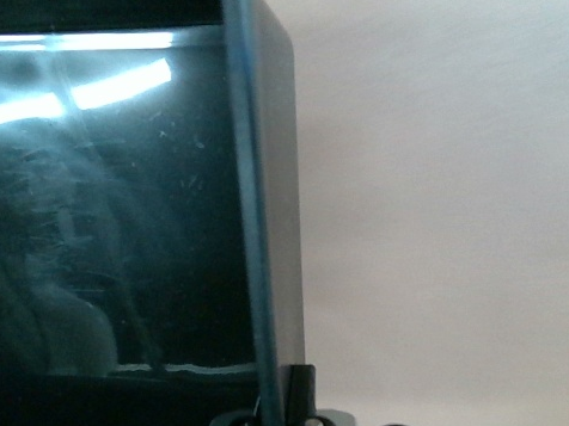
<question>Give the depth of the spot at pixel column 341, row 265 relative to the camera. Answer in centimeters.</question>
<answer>31.9cm</answer>
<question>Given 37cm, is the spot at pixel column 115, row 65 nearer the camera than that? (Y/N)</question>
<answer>Y</answer>
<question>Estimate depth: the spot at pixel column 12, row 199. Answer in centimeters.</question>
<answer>22.6cm</answer>
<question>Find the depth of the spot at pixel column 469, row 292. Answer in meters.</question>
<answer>0.312m</answer>
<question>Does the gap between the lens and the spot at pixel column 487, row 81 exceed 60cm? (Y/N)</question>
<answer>N</answer>
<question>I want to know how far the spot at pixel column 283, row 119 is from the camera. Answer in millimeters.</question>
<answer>127mm</answer>
